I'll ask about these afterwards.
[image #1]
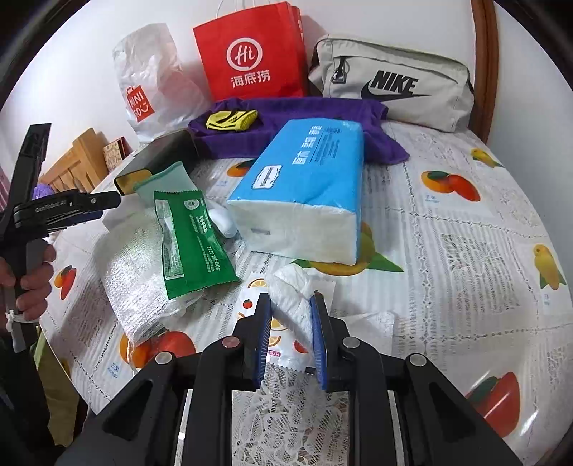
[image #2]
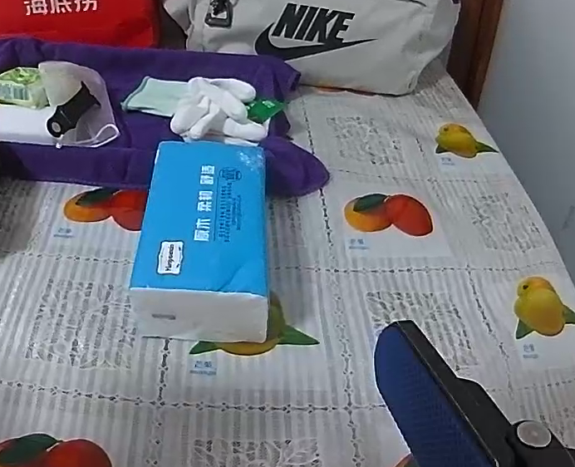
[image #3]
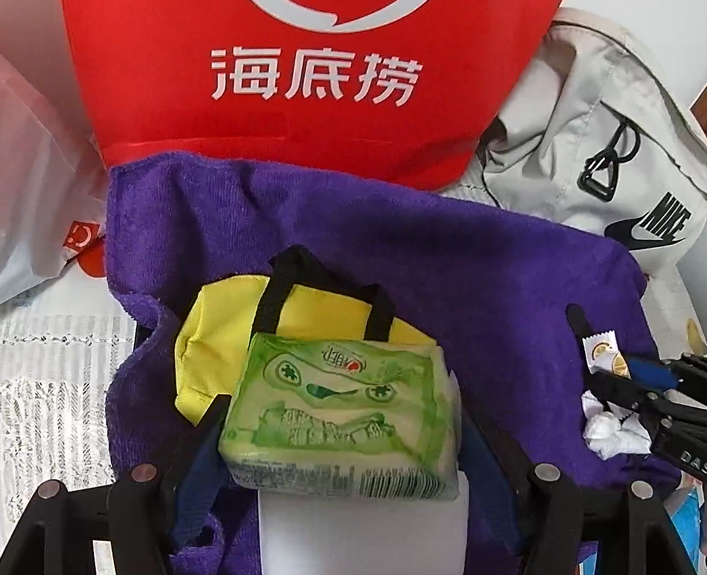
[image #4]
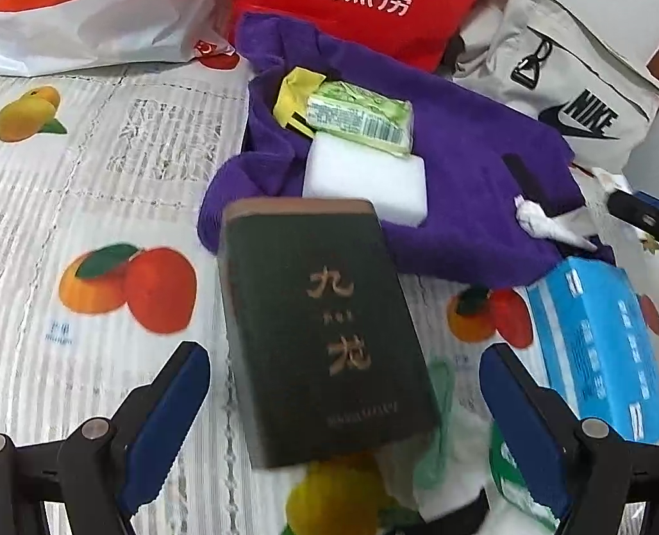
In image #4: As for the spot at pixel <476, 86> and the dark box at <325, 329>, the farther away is the spot at pixel <476, 86>.
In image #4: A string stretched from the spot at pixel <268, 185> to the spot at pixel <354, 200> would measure seven centimetres.
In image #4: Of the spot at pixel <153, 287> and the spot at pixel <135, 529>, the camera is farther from the spot at pixel <153, 287>.
